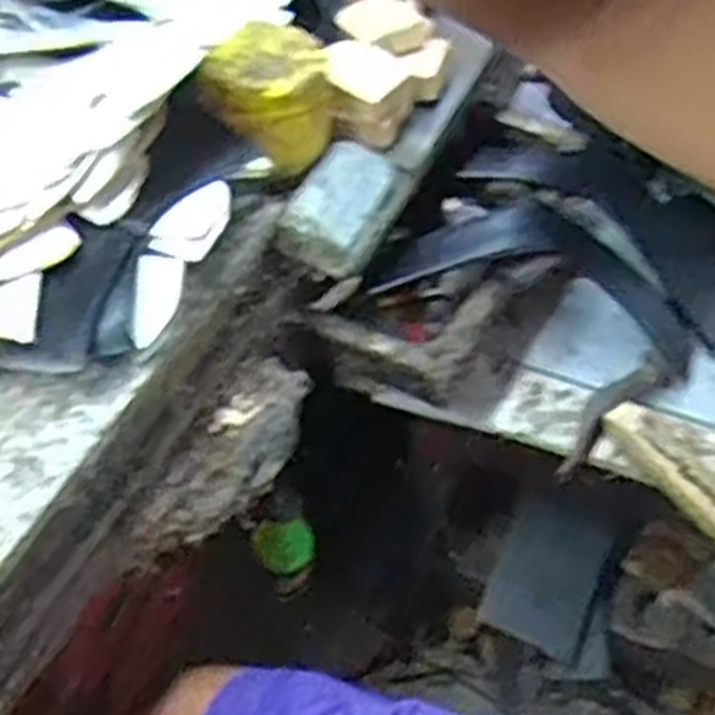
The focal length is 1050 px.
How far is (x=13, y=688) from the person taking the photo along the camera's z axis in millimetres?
608

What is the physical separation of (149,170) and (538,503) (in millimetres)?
587

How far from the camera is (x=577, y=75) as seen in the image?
301 mm

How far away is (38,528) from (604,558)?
64.7 centimetres

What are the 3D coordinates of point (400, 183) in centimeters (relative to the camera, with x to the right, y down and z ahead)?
(3.1, -12.8, 76.7)

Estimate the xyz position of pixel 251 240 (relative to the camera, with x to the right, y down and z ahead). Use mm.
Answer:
(-72, -80, 707)

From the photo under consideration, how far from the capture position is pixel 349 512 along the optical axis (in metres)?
1.163

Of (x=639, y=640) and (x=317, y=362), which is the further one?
(x=639, y=640)

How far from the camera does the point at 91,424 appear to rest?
24.34 inches

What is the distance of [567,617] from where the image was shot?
108.6 cm

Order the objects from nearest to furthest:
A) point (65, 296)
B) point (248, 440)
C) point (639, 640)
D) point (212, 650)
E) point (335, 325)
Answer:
point (65, 296), point (248, 440), point (335, 325), point (639, 640), point (212, 650)

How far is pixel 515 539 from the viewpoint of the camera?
1.079 meters

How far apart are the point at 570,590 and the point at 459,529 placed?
0.128 m

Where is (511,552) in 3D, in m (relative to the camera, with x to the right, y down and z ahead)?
(0.155, 0.196, 1.078)

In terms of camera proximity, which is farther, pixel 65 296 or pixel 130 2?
pixel 130 2

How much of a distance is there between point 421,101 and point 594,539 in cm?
49.5

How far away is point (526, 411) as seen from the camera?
845 millimetres

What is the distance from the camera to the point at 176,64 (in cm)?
63.0

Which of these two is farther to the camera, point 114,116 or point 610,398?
point 610,398

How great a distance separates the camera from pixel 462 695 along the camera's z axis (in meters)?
1.209

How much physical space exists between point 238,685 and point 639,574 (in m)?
0.484

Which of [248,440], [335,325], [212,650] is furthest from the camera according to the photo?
[212,650]

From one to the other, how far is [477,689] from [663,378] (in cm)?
51.3
